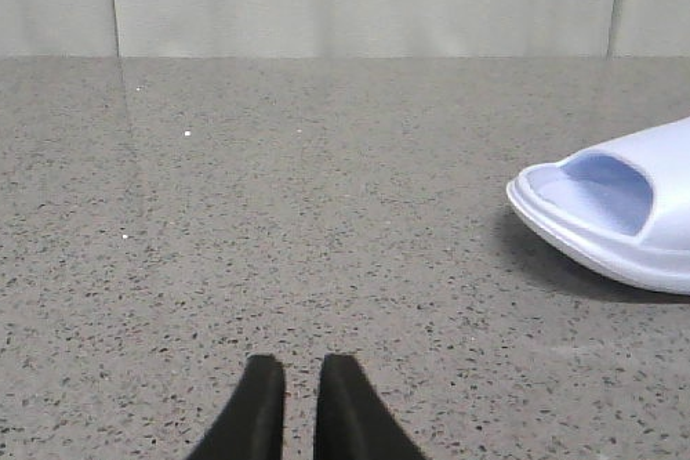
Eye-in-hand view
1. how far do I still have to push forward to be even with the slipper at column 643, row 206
16.8 cm
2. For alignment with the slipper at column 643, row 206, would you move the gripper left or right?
right
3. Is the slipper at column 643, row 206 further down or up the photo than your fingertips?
up
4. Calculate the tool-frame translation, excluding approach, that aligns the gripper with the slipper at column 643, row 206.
right 14.4 cm / down 2.7 cm
